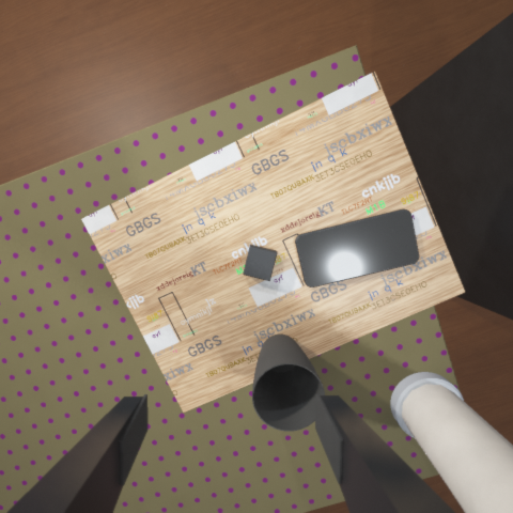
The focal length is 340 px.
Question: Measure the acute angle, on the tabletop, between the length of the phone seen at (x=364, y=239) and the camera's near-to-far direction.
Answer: 80°

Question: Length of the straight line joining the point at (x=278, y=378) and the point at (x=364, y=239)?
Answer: 21 cm

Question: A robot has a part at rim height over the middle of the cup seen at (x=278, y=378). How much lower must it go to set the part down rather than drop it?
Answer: 11 cm

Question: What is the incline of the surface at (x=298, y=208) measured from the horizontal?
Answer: 0°

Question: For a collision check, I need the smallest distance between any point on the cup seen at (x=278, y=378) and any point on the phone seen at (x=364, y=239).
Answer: 7 cm

